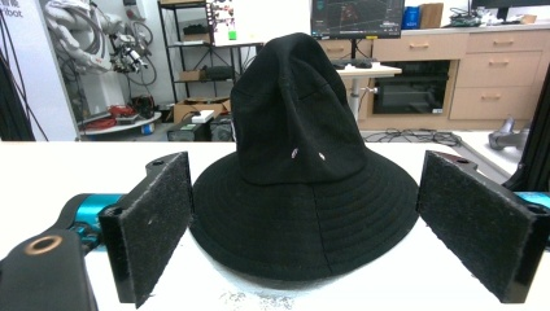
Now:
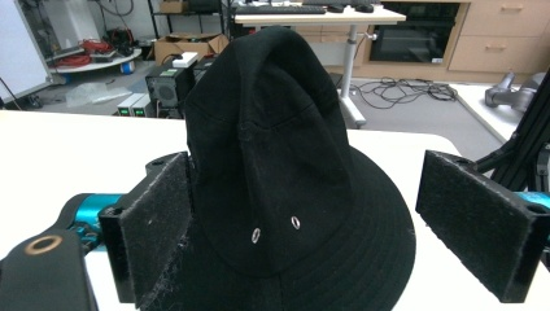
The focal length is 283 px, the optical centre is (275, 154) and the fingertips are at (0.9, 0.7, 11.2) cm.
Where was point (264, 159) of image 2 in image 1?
[298, 113]
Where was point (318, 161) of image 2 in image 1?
[335, 124]
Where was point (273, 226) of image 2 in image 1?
[307, 147]
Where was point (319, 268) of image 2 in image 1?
[343, 195]
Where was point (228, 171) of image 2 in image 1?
[268, 131]
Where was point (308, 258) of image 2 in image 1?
[333, 184]
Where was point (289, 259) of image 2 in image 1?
[320, 177]
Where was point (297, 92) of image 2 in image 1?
[316, 75]
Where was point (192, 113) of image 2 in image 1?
[236, 98]
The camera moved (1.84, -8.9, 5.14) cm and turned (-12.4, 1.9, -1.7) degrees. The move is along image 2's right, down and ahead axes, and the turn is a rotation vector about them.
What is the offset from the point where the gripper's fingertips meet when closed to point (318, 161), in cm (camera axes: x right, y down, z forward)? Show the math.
Match in image 1: (335, 124)
Lens distortion: small
With the camera's turn undone = (335, 124) rotated by (12.4, -1.9, 1.7) degrees = (330, 62)
Disparity in y = 62 - 161 = -99 px
Pixels from centre = 62 - 154 = -92 px
Depth = (focal length · move down - pixels from centre · move ahead) / disparity = (283 · (-8.9) - (-92) · 5.14) / (-99) = (-2518.7 - (-472.88)) / (-99) = -2045.82 / (-99) = 20.7 cm
Right of the camera = (x - centre x) · depth / focal length = (318 - 275) · 20.7 / 283 = 3.1 cm
Down from the camera = (y - centre y) · depth / focal length = (161 - 154) · 20.7 / 283 = 0.5 cm
From the fingertips = (right, down, depth) - fingertips = (3.1, 0.5, 20.7) - (0.9, 0.7, 11.2) = (2.2, -0.2, 9.5) cm
Between the fingers? no
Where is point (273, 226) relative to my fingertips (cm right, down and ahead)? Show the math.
Match in image 1: (307, 147)
Lens distortion: small
With the camera's turn undone = (307, 147) rotated by (12.4, -1.9, 1.7) degrees = (299, 85)
Disparity in y = 85 - 226 = -141 px
Pixels from centre = 85 - 154 = -69 px
Depth = (focal length · move down - pixels from centre · move ahead) / disparity = (283 · (-8.9) - (-69) · 5.14) / (-141) = (-2518.7 - (-354.66)) / (-141) = -2164.04 / (-141) = 15.3 cm
Right of the camera = (x - centre x) · depth / focal length = (273 - 275) · 15.3 / 283 = -0.1 cm
Down from the camera = (y - centre y) · depth / focal length = (226 - 154) · 15.3 / 283 = 3.9 cm
From the fingertips = (right, down, depth) - fingertips = (-0.1, 3.9, 15.3) - (0.9, 0.7, 11.2) = (-1.0, 3.2, 4.1) cm
Between the fingers? no
